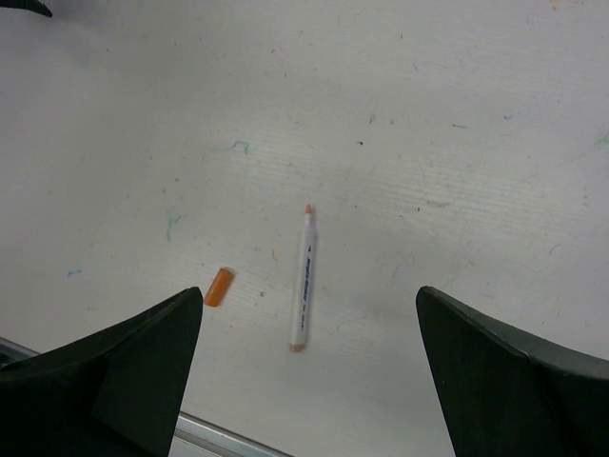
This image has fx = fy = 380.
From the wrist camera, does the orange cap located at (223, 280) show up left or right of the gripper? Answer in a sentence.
Compared with the jaws, the orange cap located at (223, 280) is off to the left.
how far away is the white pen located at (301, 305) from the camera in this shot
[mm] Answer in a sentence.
As far as I can tell, the white pen located at (301, 305) is 290 mm from the camera.
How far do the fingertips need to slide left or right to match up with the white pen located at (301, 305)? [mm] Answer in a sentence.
To line the gripper up with the white pen located at (301, 305), it needs to move 7 mm left.
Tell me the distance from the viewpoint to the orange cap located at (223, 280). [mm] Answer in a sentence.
In this image, the depth of the orange cap located at (223, 280) is roughly 299 mm.
